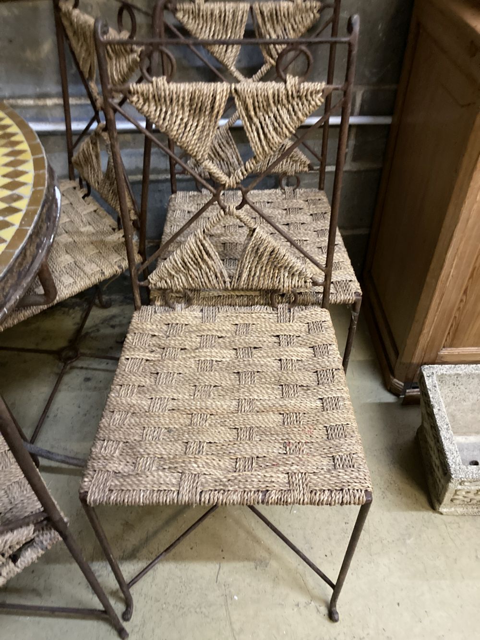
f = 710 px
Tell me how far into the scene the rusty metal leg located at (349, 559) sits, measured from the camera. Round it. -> 1.2 m
